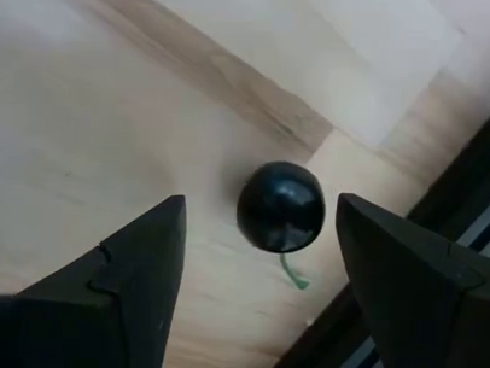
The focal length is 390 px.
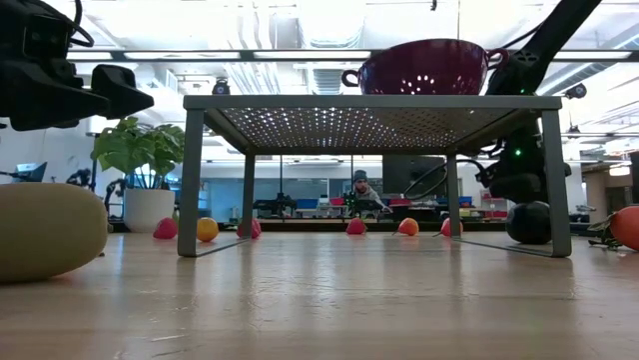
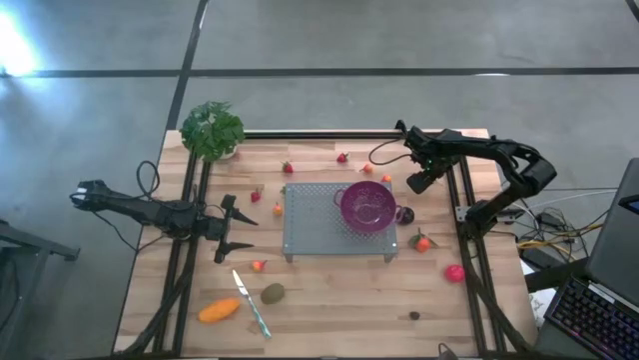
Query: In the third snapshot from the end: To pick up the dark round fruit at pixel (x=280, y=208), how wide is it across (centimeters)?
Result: roughly 2.5 cm
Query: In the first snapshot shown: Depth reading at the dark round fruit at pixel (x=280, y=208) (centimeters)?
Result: roughly 10.5 cm
